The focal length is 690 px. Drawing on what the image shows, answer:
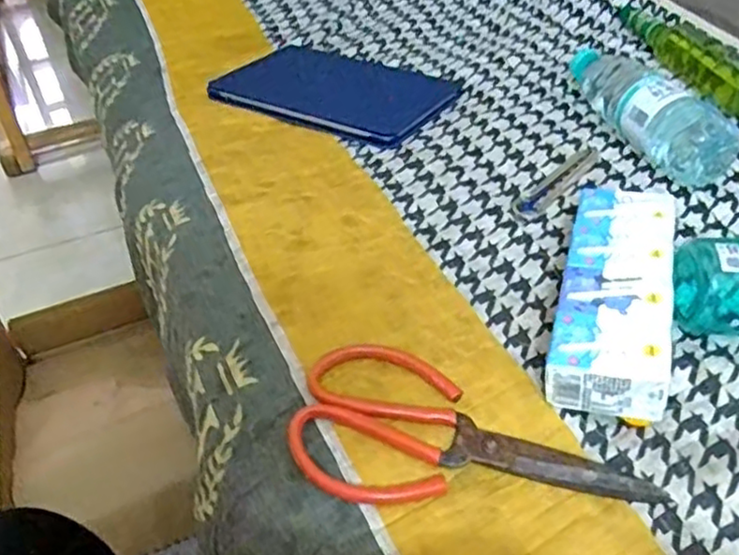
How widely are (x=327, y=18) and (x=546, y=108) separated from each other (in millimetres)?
391

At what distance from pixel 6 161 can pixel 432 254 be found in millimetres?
1167

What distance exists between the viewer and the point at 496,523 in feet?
1.292

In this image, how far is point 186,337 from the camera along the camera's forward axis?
54.3cm

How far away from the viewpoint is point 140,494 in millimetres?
676

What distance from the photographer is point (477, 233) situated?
580 millimetres

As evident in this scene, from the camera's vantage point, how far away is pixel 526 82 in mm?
786

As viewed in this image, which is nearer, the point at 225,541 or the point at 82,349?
the point at 225,541

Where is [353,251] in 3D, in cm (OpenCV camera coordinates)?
(-1.3, -2.1, 55.6)

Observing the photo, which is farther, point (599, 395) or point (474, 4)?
point (474, 4)

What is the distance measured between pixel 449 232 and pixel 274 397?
0.214 m

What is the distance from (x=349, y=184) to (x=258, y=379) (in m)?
0.226

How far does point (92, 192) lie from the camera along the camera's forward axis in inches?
51.95

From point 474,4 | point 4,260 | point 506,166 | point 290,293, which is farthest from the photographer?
point 4,260

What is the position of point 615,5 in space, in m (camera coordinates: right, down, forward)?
(0.311, -0.344, 0.865)

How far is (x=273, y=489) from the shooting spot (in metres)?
0.430

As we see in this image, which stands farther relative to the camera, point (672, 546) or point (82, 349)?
point (82, 349)

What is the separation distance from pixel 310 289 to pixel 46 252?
35.28 inches

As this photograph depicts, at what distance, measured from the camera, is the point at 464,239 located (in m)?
0.574

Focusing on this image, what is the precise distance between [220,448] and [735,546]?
322mm

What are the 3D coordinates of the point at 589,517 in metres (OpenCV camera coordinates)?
(0.128, 0.140, 0.400)

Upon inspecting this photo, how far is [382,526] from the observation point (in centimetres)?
39.8

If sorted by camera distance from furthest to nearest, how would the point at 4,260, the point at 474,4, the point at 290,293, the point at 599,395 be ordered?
the point at 4,260
the point at 474,4
the point at 290,293
the point at 599,395
